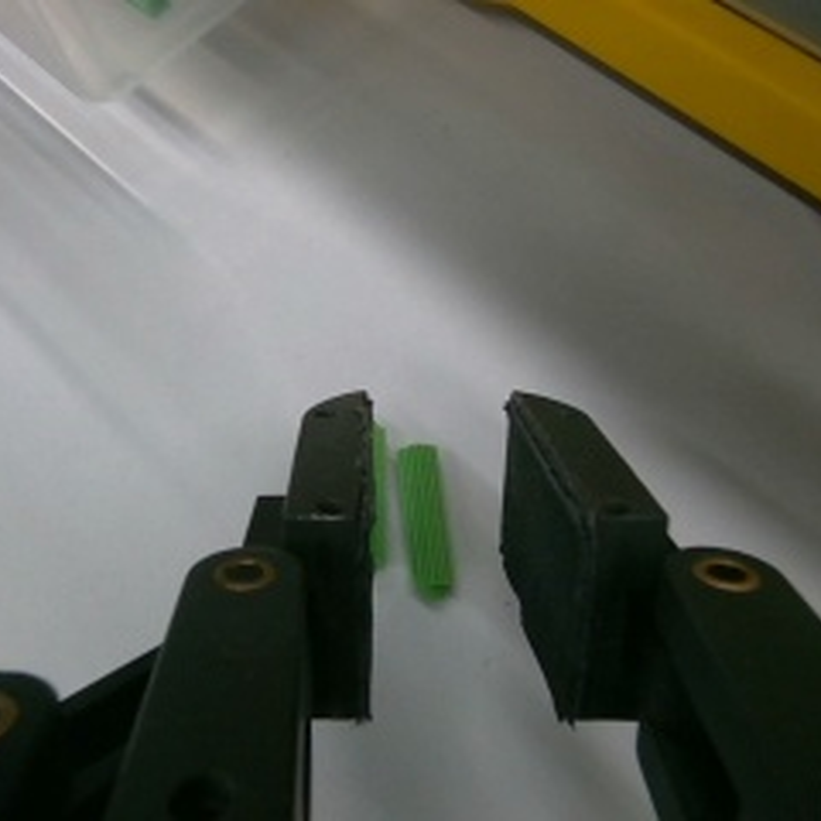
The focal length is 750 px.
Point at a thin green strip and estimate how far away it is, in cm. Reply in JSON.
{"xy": [419, 466], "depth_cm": 12.5}
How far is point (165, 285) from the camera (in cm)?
14.4
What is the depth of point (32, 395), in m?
0.137
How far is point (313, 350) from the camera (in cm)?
13.7
